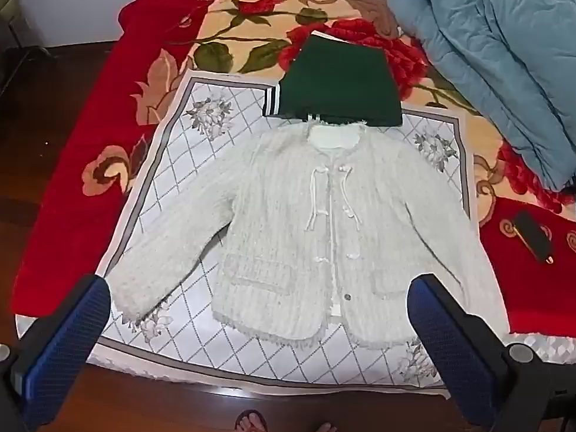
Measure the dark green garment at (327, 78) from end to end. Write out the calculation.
Actual span ~ 30.8 cm
Endpoints: (285, 73), (397, 87)
Apparent span = sqrt((397 - 285)**2 + (87 - 73)**2) = 113 px
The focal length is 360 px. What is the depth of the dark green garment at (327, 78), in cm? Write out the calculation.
Distance from the camera = focal length * actual span / apparent span = 360 * 30.8 / 113 = 98.1 cm
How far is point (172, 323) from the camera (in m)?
0.66
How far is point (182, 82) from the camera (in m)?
1.03
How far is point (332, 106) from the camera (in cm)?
89.8
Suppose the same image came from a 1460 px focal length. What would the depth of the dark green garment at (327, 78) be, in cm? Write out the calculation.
Distance from the camera = focal length * actual span / apparent span = 1460 * 30.8 / 113 = 397.9 cm
